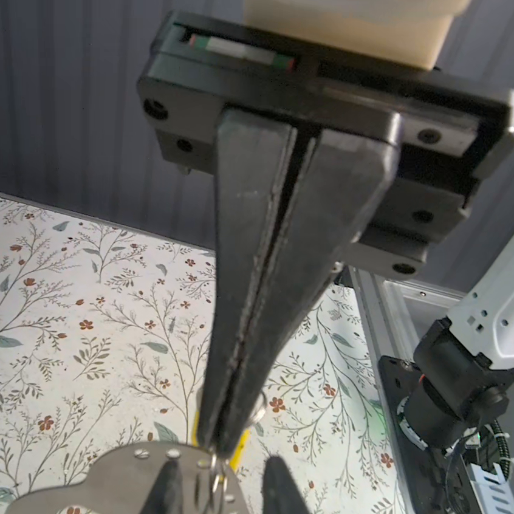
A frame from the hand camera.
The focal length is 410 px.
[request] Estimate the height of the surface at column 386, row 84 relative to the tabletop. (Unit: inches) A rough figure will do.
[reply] 15 inches
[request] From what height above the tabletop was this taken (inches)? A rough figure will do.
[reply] 15 inches
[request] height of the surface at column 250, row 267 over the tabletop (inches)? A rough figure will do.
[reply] 13 inches
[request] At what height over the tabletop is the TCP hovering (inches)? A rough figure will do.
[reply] 12 inches
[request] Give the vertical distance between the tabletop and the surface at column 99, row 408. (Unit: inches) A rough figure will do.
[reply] 0 inches
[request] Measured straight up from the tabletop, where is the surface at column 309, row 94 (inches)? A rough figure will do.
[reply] 15 inches
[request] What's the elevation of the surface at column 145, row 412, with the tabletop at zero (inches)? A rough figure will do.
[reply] 0 inches
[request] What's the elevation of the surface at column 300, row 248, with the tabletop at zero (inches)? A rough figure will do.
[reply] 13 inches
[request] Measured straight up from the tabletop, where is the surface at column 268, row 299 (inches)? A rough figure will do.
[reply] 13 inches
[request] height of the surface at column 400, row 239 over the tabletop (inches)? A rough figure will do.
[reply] 13 inches
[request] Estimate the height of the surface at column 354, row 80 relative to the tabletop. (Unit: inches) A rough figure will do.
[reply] 15 inches
